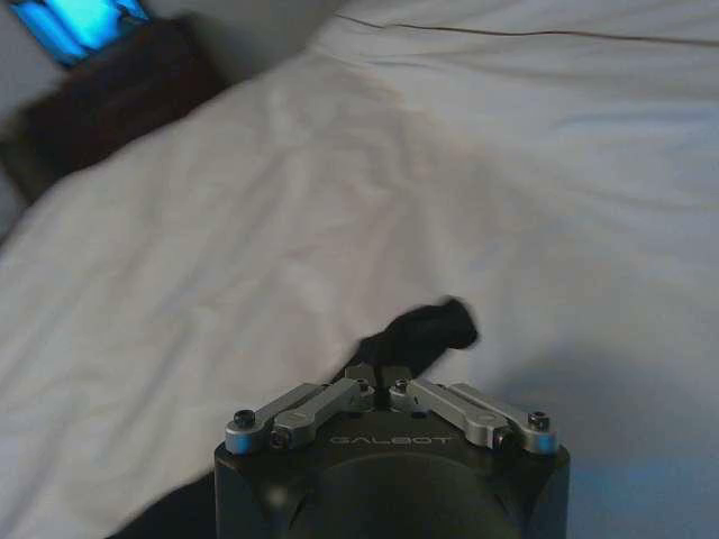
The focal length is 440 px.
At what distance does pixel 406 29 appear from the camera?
0.817 m

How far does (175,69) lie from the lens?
2637 millimetres

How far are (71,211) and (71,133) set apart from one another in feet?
6.206

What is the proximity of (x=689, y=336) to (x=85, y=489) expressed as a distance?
537 mm

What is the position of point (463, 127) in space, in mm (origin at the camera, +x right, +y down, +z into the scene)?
(153, -204, 608)

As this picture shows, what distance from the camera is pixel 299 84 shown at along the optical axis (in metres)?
1.091

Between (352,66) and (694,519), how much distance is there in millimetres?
1059

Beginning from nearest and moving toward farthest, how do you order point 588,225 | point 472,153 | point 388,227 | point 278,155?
point 588,225
point 388,227
point 472,153
point 278,155

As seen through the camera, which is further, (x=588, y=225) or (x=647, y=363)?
(x=588, y=225)

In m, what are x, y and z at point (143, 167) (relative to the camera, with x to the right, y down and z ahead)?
(-0.582, -0.294, 1.208)

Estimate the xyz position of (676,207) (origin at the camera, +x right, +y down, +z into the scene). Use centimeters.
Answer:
(24.6, -5.1, 33.0)

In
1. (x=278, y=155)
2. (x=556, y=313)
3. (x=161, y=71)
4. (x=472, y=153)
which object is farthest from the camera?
(x=161, y=71)

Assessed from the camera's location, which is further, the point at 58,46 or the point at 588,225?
the point at 58,46

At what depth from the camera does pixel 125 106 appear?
268.2 cm

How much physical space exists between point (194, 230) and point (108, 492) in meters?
0.434

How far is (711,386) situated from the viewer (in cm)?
26.3

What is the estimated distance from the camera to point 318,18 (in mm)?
3075

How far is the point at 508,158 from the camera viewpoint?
1.691 ft

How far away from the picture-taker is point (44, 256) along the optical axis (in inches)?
40.51

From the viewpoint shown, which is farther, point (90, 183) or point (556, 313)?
point (90, 183)

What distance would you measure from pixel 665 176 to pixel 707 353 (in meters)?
0.145

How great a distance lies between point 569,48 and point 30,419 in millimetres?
761

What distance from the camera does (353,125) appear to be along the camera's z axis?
78.7 centimetres
